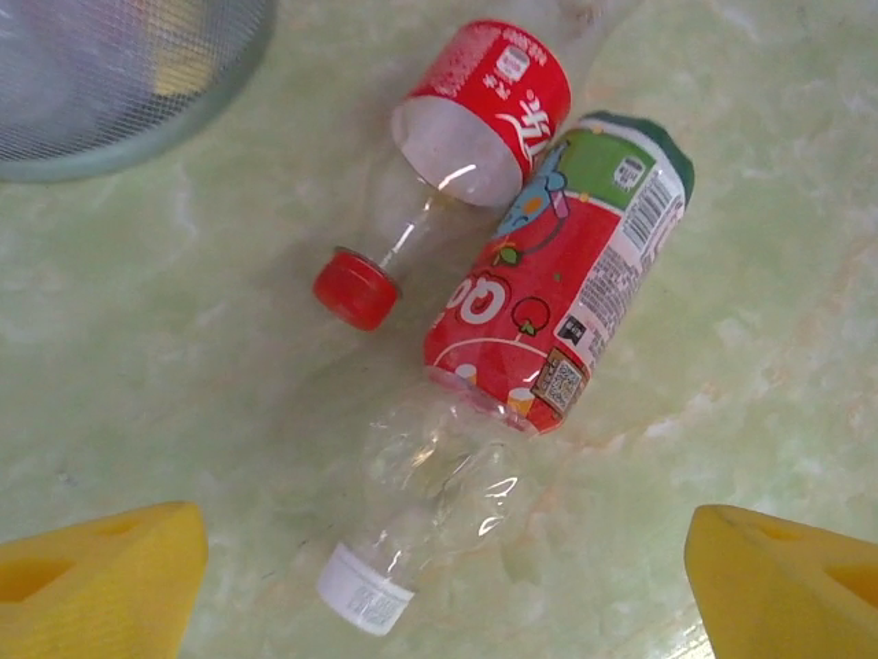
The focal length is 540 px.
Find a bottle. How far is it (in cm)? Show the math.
Location: (516, 342)
Edges: (363, 629), (633, 119)
Apparent span = sqrt((633 - 363)^2 + (629 - 119)^2) = 577 px
Real span: about 20.3 cm
Depth = focal length * real span / apparent span = 540 * 20.3 / 577 = 19.0 cm
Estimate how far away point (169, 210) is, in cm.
24.7
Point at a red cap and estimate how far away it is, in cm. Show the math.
Location: (351, 287)
Edges: (324, 269), (388, 311)
Apparent span = sqrt((388 - 324)^2 + (311 - 269)^2) = 77 px
Real span: about 2.8 cm
Depth = focal length * real span / apparent span = 540 * 2.8 / 77 = 19.6 cm
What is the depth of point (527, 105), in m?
0.21
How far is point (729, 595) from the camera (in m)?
0.08
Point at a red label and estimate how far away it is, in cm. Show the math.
Location: (495, 69)
Edges: (446, 47), (556, 128)
Apparent span = sqrt((556 - 446)^2 + (128 - 47)^2) = 137 px
Real span: about 5.5 cm
Depth = focal length * real span / apparent span = 540 * 5.5 / 137 = 21.7 cm
